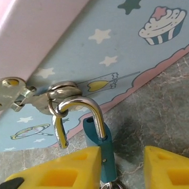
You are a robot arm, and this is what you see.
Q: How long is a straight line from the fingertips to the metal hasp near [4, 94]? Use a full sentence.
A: The distance separating the metal hasp near [4, 94] from the fingertips is 5.5 cm.
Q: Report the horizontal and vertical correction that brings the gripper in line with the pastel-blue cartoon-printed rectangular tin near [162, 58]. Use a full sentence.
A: To line the gripper up with the pastel-blue cartoon-printed rectangular tin near [162, 58], it should move 1.7 cm right and 4.0 cm up.
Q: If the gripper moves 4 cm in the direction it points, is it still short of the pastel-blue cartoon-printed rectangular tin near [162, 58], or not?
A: no
